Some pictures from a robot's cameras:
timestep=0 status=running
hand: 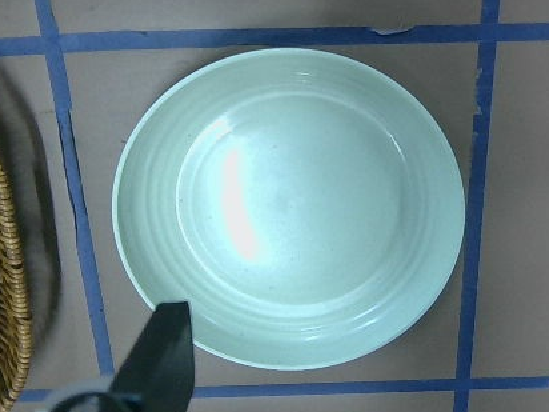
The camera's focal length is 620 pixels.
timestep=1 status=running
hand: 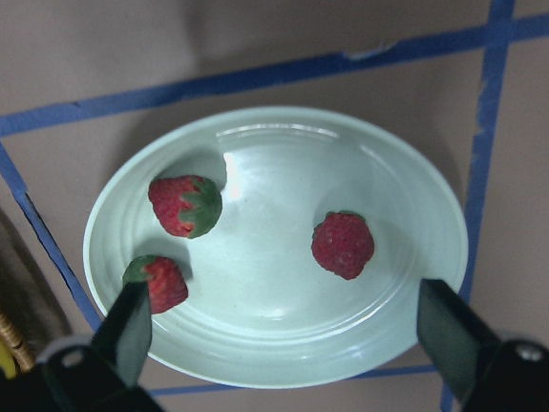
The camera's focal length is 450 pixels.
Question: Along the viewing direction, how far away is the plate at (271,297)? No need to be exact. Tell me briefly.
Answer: It's 27 cm away.

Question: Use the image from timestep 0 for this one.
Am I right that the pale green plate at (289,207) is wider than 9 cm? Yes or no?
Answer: yes

